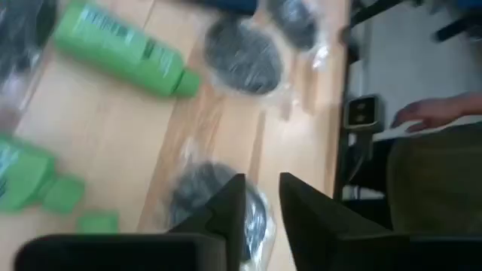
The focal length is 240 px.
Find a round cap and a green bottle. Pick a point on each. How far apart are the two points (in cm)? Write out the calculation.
Round cap: at (190, 81), depth ≈ 19.3 cm
Green bottle: at (104, 41), depth ≈ 15.7 cm
Offset across the image ≈ 5.2 cm
Depth offset = 19.3 - 15.7 = 3.6 cm
Straight-line distance = √(offset across the image² + depth offset²) = √(5.2² + 3.6²) = 6.3 cm
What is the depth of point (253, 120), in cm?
25.8
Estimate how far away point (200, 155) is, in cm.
21.8
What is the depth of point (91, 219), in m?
0.15
